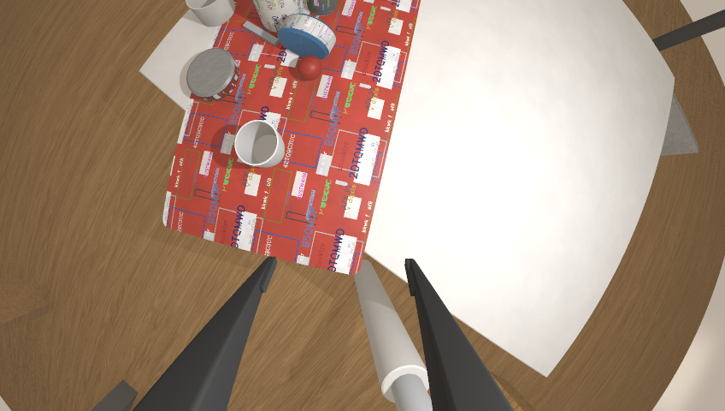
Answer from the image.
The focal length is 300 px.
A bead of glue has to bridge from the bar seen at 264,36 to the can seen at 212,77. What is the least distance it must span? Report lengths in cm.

5.6 centimetres

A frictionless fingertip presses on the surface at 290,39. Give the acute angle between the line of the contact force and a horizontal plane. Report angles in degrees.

0 degrees

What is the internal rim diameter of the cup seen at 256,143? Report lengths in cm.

5.5 centimetres

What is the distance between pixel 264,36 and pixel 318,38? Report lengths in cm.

12.4 centimetres

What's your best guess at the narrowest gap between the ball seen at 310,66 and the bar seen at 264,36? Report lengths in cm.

6.1 centimetres

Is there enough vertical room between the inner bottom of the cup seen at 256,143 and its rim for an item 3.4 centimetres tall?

yep

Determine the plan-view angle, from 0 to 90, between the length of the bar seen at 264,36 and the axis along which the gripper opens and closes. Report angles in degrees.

35 degrees

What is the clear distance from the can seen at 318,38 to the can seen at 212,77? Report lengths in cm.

7.7 centimetres

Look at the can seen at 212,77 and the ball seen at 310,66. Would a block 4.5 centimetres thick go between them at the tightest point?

yep

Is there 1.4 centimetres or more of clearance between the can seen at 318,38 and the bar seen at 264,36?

yep

